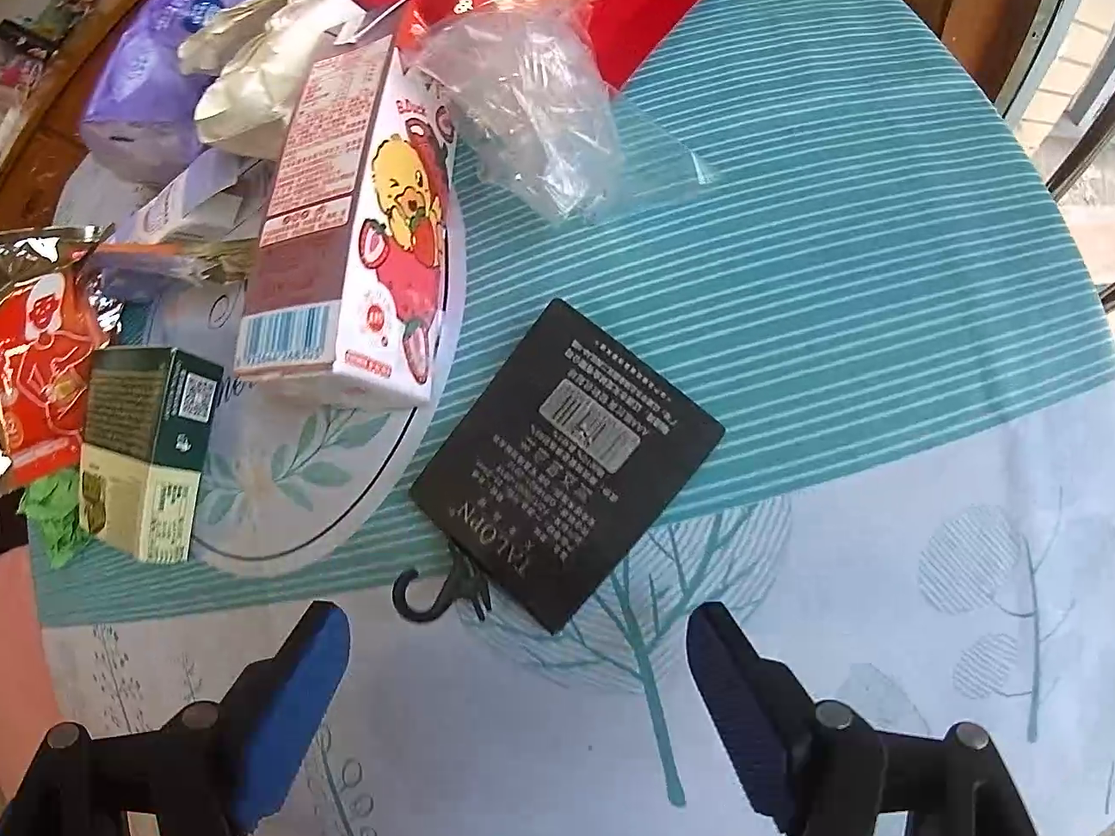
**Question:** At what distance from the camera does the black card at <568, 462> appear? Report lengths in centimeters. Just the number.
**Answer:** 14.4

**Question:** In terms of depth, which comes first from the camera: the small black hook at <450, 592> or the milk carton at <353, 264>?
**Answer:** milk carton

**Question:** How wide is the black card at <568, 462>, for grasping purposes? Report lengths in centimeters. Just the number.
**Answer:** 6.1

